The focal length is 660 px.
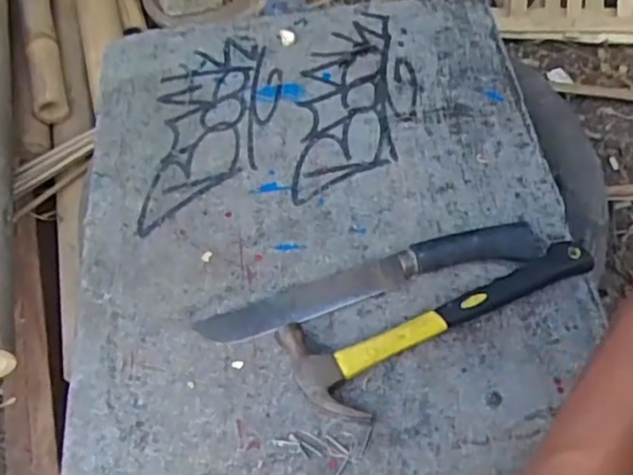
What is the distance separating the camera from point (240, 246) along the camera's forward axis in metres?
0.599

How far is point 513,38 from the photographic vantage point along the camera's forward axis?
111.4 cm

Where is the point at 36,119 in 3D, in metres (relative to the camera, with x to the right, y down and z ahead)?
(-0.394, -0.167, 0.925)

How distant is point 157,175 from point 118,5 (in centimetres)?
58.4

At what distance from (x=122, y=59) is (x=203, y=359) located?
375 mm

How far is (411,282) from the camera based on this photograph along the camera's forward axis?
57.0cm

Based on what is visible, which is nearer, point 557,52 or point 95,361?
point 95,361

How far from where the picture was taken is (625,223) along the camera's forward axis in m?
0.915

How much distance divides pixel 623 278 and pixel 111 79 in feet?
2.274

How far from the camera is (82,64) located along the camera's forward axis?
1016 mm

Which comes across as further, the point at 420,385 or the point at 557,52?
the point at 557,52

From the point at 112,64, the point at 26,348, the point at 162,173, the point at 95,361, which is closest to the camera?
the point at 95,361

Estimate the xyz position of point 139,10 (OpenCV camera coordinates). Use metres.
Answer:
(-0.305, -0.392, 1.131)

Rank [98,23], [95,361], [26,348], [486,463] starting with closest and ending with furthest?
1. [486,463]
2. [95,361]
3. [26,348]
4. [98,23]

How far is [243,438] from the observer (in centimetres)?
51.2

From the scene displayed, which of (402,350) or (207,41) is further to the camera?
(207,41)

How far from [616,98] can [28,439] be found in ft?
3.131

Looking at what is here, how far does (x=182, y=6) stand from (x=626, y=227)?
31.12 inches

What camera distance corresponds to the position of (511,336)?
54.2 centimetres

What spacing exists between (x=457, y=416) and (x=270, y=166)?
11.64 inches

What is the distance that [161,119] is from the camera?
0.683 m

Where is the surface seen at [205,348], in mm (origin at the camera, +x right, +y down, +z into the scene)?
(-93, 93, 551)

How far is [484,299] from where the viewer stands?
0.542 meters
